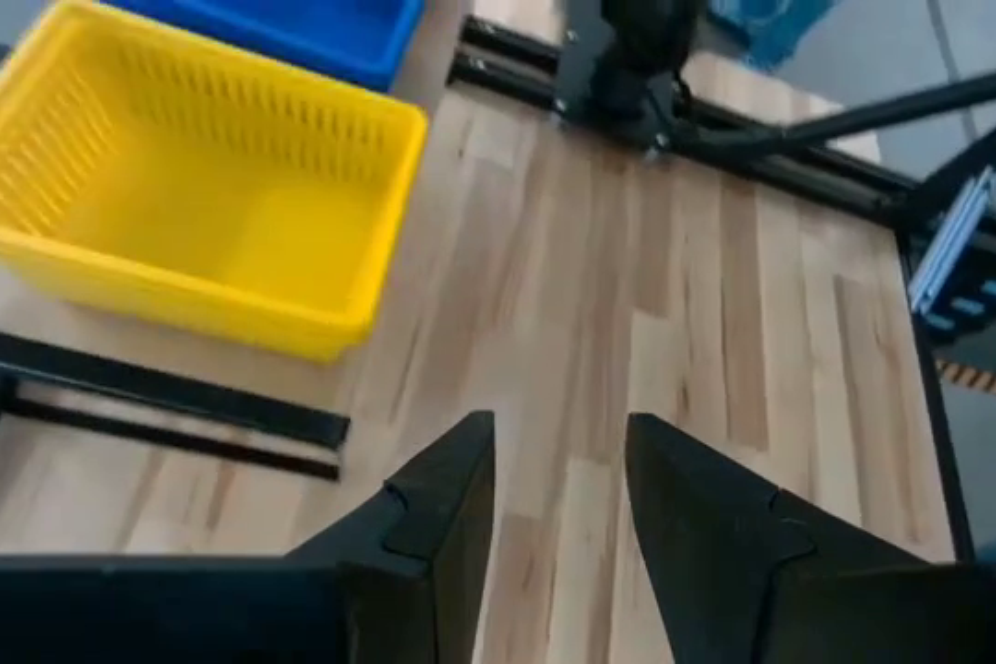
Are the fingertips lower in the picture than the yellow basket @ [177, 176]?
Yes
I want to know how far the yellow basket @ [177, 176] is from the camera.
29.2 cm
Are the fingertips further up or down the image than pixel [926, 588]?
Up
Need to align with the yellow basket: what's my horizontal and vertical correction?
Left 17.8 cm, then up 3.0 cm
